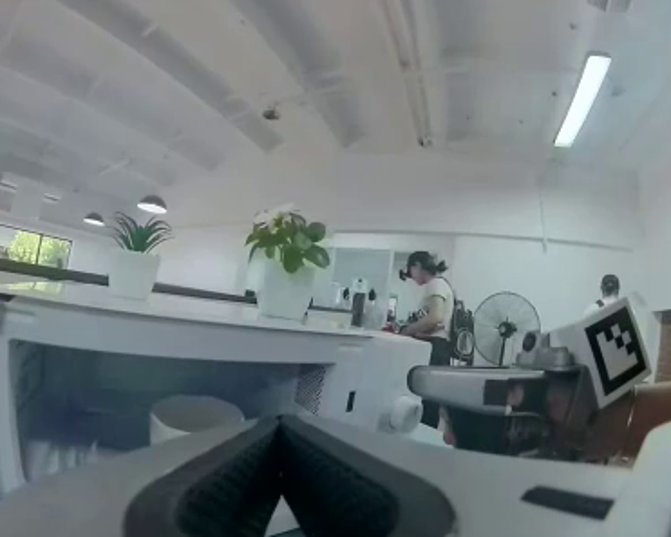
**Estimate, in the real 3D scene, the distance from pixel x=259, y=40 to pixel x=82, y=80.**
2.52 metres

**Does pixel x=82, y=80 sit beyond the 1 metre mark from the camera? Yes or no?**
Yes

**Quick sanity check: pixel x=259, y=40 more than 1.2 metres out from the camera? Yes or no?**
Yes

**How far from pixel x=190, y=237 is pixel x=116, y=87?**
2.94 metres

